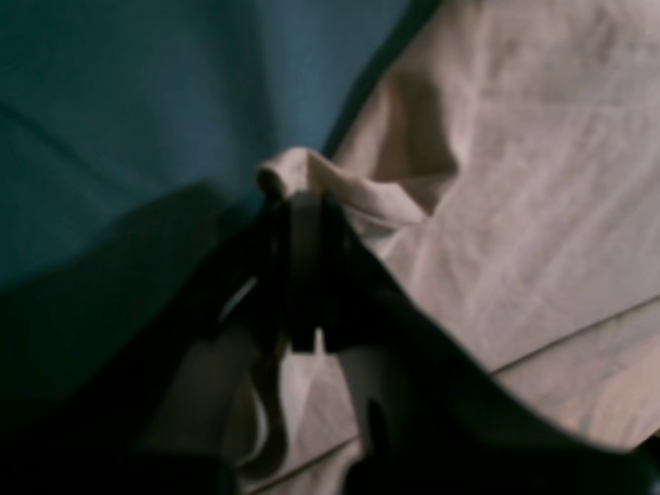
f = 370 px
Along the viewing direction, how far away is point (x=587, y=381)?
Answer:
24.2 centimeters
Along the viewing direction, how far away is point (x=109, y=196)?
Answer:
11.3 centimeters
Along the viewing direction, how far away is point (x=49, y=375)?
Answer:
12.0 centimeters
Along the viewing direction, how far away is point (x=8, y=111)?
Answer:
9.7 centimeters
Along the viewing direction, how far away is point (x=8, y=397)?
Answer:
11.7 centimeters
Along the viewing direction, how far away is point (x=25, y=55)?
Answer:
9.5 centimeters
